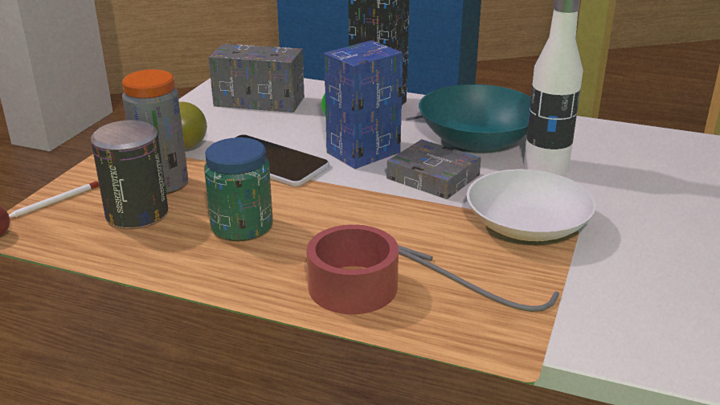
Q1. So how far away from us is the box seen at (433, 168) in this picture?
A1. approx. 102.0 cm

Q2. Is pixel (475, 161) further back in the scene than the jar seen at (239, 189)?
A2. yes

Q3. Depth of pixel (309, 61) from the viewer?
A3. approx. 228.9 cm

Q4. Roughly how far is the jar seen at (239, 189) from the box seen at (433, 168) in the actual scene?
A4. approx. 26.5 cm

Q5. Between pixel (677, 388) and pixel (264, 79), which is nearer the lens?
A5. pixel (677, 388)

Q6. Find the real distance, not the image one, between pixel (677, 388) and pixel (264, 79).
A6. approx. 75.1 cm

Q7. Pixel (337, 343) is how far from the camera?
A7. approx. 211.6 cm

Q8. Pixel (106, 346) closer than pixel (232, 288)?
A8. no

